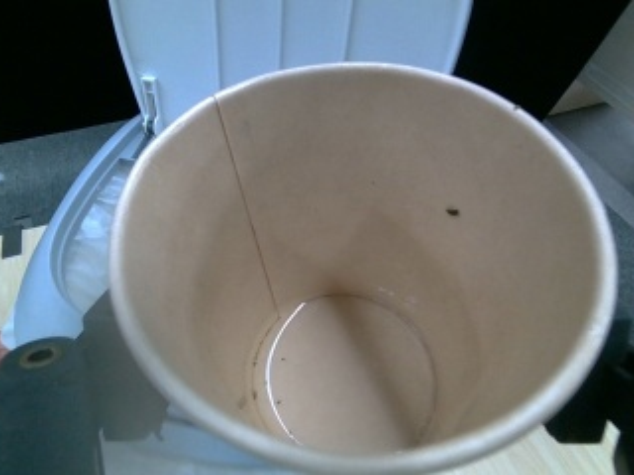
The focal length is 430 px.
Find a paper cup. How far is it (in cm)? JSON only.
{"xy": [363, 258], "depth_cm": 15.1}
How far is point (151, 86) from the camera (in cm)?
23.9
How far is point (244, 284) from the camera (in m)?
0.132
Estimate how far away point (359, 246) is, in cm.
14.6
